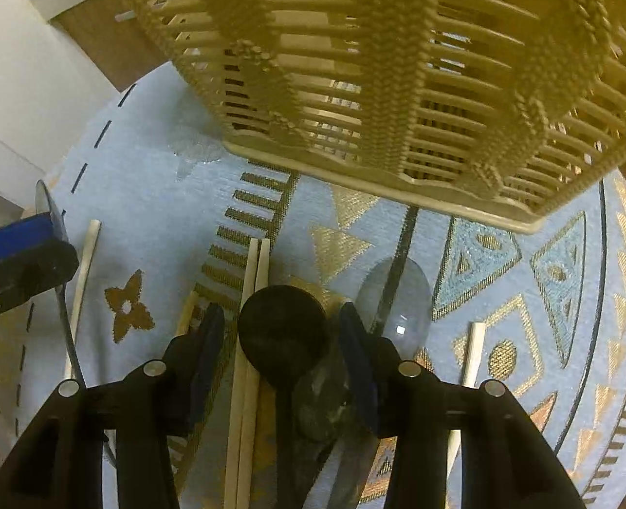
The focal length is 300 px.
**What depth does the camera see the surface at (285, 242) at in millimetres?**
135 millimeters

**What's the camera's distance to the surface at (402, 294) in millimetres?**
122 millimeters

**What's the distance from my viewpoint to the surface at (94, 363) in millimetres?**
130 millimeters

